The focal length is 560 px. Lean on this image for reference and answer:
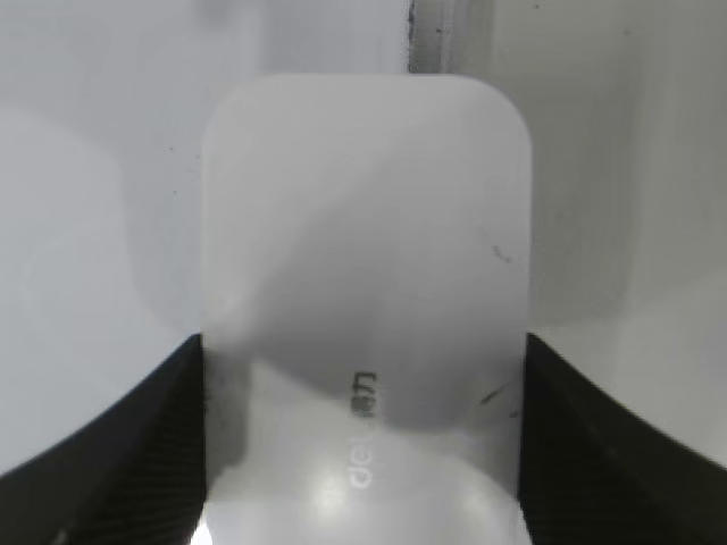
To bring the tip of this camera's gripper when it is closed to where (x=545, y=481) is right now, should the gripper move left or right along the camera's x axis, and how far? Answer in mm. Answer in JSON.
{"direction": "right", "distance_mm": 32}

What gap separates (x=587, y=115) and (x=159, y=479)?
0.169 m

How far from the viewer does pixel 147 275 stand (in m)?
0.181

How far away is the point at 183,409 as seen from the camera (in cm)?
9.2

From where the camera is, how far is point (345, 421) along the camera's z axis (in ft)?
0.345

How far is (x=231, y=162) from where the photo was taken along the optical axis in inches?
4.03

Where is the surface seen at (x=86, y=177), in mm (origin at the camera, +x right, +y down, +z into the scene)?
(-87, -23, 175)

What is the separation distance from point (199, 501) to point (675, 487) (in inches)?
3.06

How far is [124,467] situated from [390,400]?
0.160 feet

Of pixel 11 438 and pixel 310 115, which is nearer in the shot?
pixel 310 115

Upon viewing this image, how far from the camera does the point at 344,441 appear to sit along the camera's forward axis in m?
0.105

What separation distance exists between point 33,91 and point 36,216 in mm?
38

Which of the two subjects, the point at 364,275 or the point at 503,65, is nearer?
the point at 364,275

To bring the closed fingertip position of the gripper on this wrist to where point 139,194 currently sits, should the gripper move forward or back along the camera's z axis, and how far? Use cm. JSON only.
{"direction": "forward", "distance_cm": 5.6}

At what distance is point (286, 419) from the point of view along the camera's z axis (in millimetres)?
106

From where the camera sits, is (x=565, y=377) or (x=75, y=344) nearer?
(x=565, y=377)

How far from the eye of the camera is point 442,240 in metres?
0.103

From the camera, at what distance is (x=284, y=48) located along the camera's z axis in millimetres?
174

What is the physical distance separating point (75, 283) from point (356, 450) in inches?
4.73

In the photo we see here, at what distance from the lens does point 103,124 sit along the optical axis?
173 millimetres

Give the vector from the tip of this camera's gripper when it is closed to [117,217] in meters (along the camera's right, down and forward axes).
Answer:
(-0.077, -0.036, 0.056)

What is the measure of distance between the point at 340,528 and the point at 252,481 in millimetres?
19

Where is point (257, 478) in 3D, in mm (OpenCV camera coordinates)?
(-21, 43, 107)

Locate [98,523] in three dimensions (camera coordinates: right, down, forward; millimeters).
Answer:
(-30, 30, 62)

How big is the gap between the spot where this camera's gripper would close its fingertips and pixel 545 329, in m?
0.101
